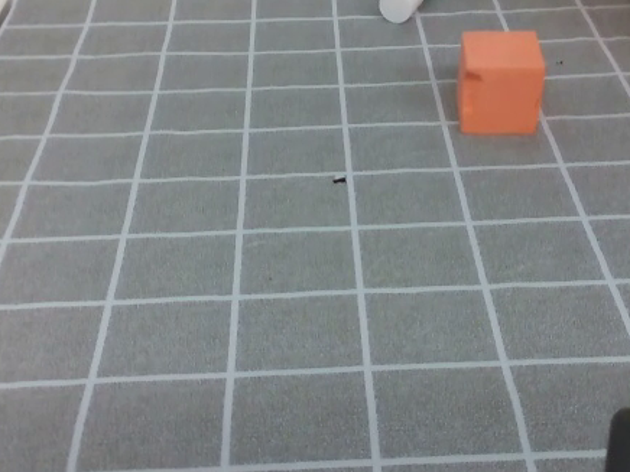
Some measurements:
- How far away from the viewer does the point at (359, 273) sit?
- 0.356 metres
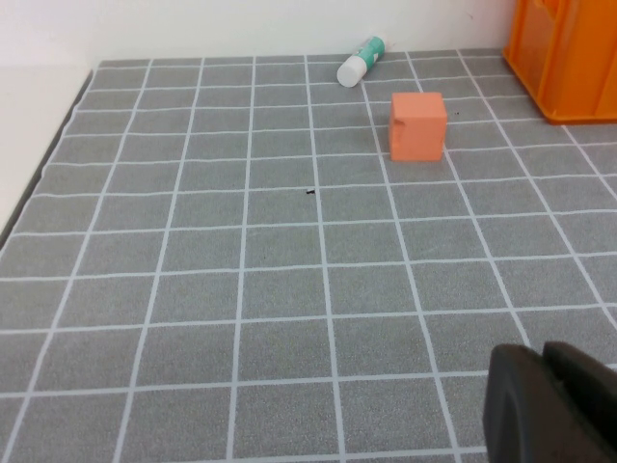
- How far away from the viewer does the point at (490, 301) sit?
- 0.324 metres
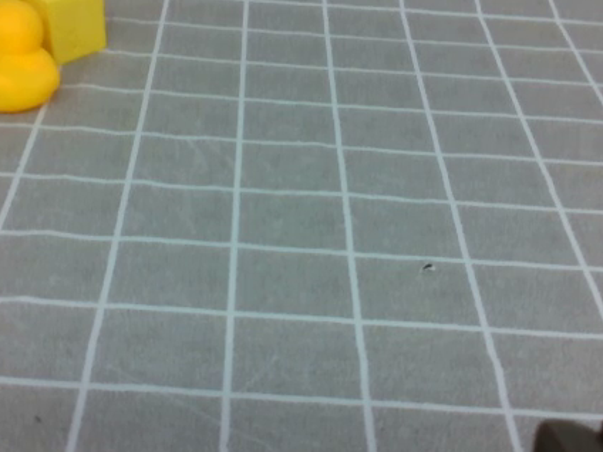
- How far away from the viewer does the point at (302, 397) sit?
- 0.307 metres
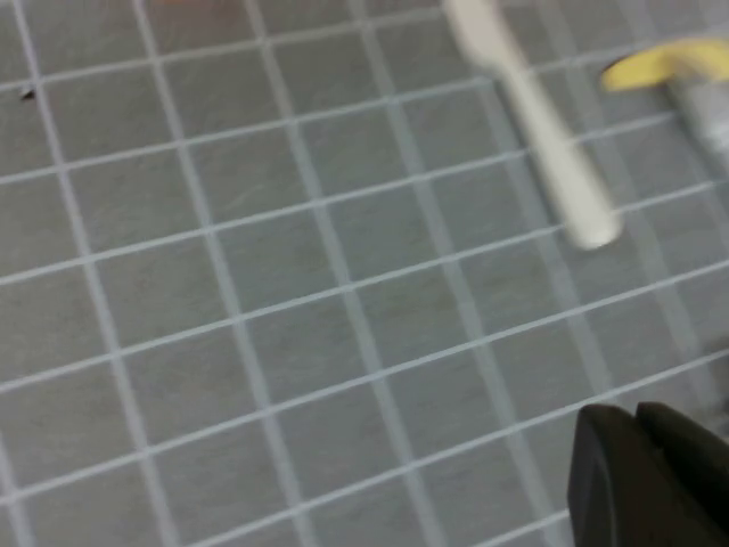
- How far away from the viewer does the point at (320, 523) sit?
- 0.278 metres
